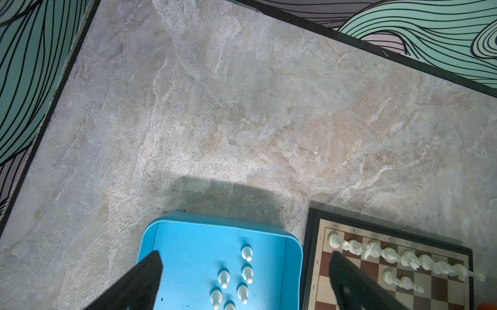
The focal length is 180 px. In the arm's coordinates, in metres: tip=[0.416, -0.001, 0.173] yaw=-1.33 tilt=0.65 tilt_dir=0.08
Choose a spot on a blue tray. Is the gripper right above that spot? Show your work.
Blue tray: at (199, 242)
Going straight down, the gripper lands at: (231, 224)
Gap right in the picture ≈ -0.041 m
Gap up in the picture ≈ -0.029 m
Picture right, in the arm's axes = (cos(yaw), sin(yaw)) = (cos(-1.33), sin(-1.33)) = (0.238, -0.971)
Picture up, in the arm's axes = (-sin(yaw), cos(yaw)) = (0.971, 0.238)
Move = gap right × picture right + gap up × picture up = -0.041 × (0.238, -0.971) + (-0.029) × (0.971, 0.238) = (-0.038, 0.033) m
New position = tip + move = (0.416, -0.001) + (-0.038, 0.033) = (0.378, 0.032) m
Length of the move = √((-0.038)² + 0.033²) = 0.050 m
Lined up (within 0.02 m)? 0.050 ≥ 0.02, so no
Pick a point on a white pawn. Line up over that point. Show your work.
White pawn: at (247, 272)
Going straight down, the gripper lands at: (231, 224)
Gap right in the picture ≈ 0.025 m
Gap up in the picture ≈ -0.066 m
Picture right, in the arm's axes = (cos(yaw), sin(yaw)) = (cos(-1.33), sin(-1.33)) = (0.238, -0.971)
Picture up, in the arm's axes = (-sin(yaw), cos(yaw)) = (0.971, 0.238)
Move = gap right × picture right + gap up × picture up = 0.025 × (0.238, -0.971) + (-0.066) × (0.971, 0.238) = (-0.058, -0.040) m
New position = tip + move = (0.416, -0.001) + (-0.058, -0.040) = (0.358, -0.041) m
Length of the move = √((-0.058)² + (-0.040)²) = 0.070 m
Lined up already (within 0.02 m)? 0.070 ≥ 0.02, so no
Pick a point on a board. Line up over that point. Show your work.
Board: at (447, 294)
Going straight down, the gripper lands at: (231, 224)
Gap right in the picture ≈ 0.342 m
Gap up in the picture ≈ -0.113 m
Picture right, in the arm's axes = (cos(yaw), sin(yaw)) = (cos(-1.33), sin(-1.33)) = (0.238, -0.971)
Picture up, in the arm's axes = (-sin(yaw), cos(yaw)) = (0.971, 0.238)
Move = gap right × picture right + gap up × picture up = 0.342 × (0.238, -0.971) + (-0.113) × (0.971, 0.238) = (-0.028, -0.359) m
New position = tip + move = (0.416, -0.001) + (-0.028, -0.359) = (0.388, -0.360) m
Length of the move = √((-0.028)² + (-0.359)²) = 0.360 m
Lined up already (within 0.02 m)? 0.360 ≥ 0.02, so no
